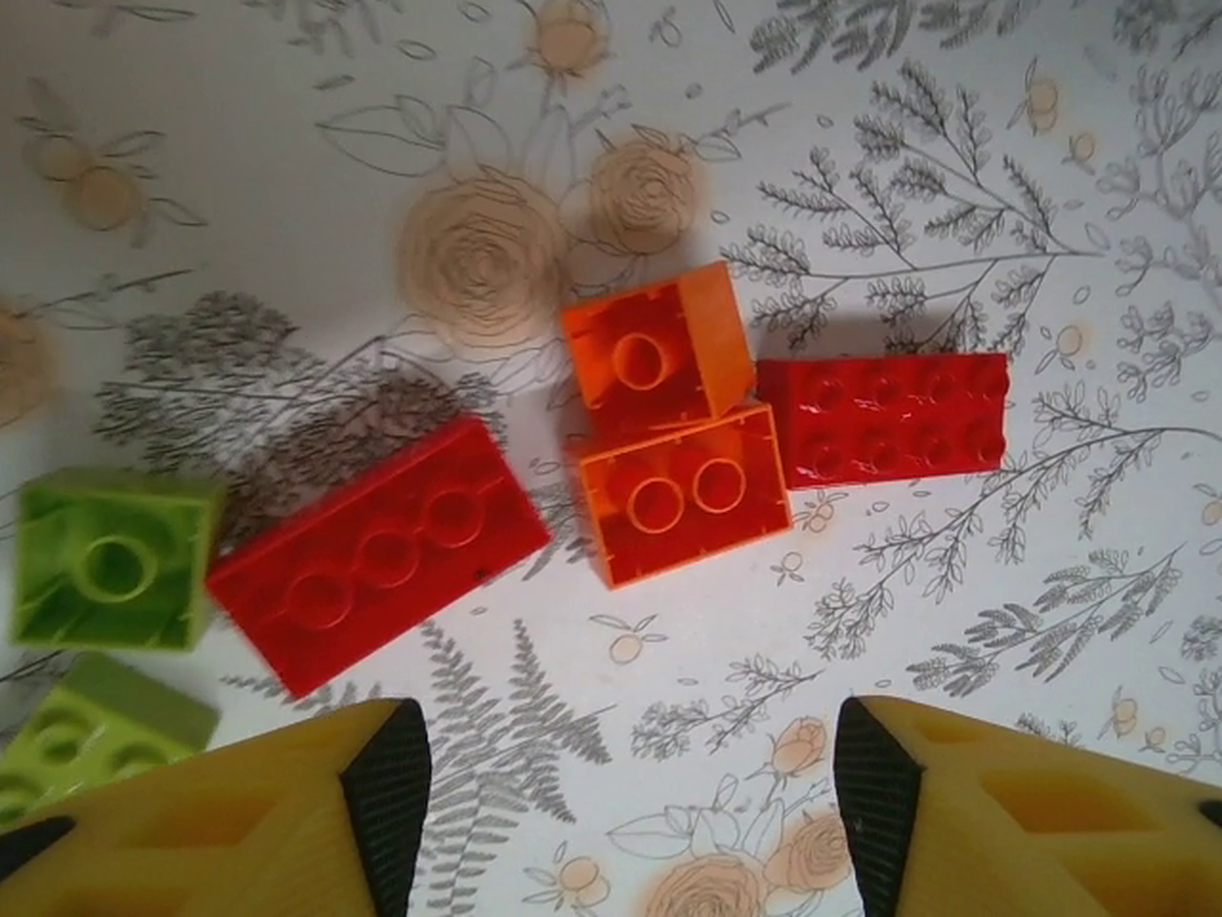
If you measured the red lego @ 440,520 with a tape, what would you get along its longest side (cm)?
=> 6.2 centimetres.
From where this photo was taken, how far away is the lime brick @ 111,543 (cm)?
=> 14.1 centimetres.
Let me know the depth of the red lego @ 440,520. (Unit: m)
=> 0.157 metres.
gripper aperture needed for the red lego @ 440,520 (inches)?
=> 1.3 inches.
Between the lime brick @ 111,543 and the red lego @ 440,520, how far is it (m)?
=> 0.062 metres.
